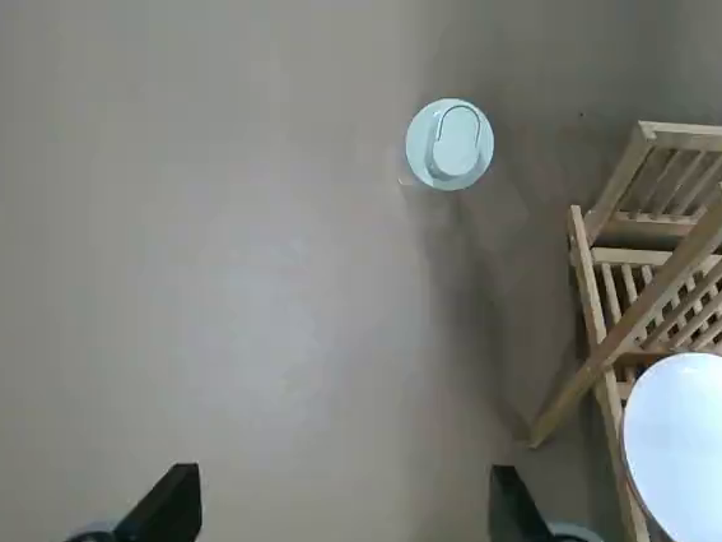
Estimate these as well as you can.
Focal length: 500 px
What's the remaining forward stroke to the pale plate located at (703, 466) (inches)?
10 in.
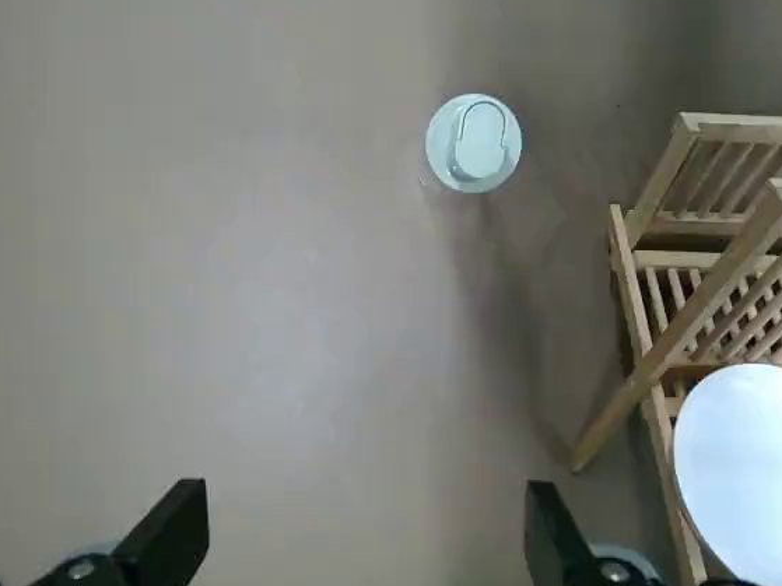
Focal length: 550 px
What's the remaining forward stroke to the pale plate located at (767, 488) (inches)?
10 in.
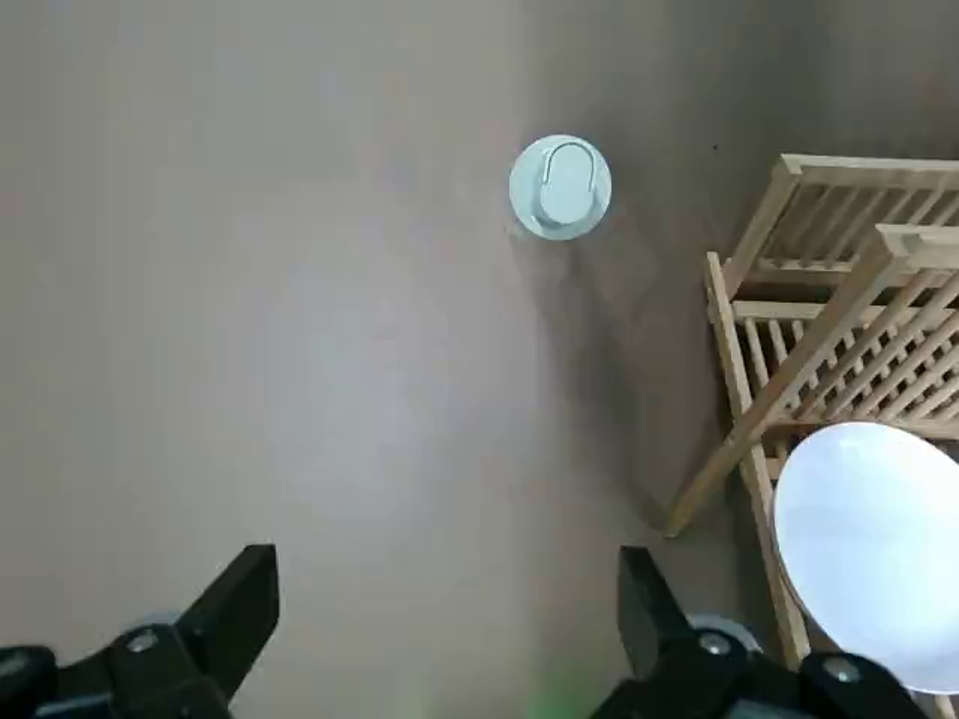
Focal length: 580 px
What's the remaining forward stroke to the pale plate located at (869, 553) (inches)?
10 in.
